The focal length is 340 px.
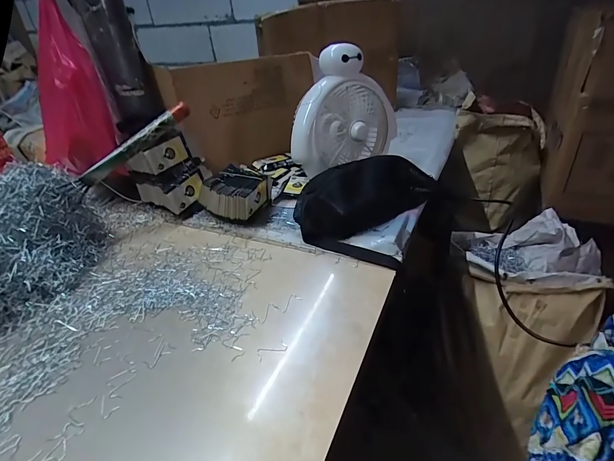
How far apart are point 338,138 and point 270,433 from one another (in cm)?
56.0

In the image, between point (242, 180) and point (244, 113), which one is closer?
point (242, 180)

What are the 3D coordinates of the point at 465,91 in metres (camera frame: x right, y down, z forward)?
(0.566, -0.495, 1.224)

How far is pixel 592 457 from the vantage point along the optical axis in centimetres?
27.2

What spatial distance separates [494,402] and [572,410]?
2.191ft

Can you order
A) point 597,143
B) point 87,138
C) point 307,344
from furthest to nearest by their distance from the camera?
point 597,143
point 87,138
point 307,344

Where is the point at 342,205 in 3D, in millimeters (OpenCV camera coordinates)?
(61, -44, 591)

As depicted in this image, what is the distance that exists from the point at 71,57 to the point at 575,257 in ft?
3.653

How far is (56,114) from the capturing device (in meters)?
0.658

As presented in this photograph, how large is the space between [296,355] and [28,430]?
10.73 inches

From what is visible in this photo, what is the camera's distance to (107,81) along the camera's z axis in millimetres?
658

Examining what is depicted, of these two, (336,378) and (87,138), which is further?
(87,138)

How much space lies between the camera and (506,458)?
849mm

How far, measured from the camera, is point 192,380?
37.6 cm

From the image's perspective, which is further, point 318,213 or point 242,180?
point 242,180

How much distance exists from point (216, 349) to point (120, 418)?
112 mm

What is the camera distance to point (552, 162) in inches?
36.92

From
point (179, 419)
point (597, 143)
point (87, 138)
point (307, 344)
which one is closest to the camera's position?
point (179, 419)

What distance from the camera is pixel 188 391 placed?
366 mm

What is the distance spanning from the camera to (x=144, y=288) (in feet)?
1.657

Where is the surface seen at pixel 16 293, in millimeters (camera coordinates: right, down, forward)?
(-394, 85, 465)

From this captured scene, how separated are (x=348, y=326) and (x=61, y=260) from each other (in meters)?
0.437

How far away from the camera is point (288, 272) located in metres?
0.522
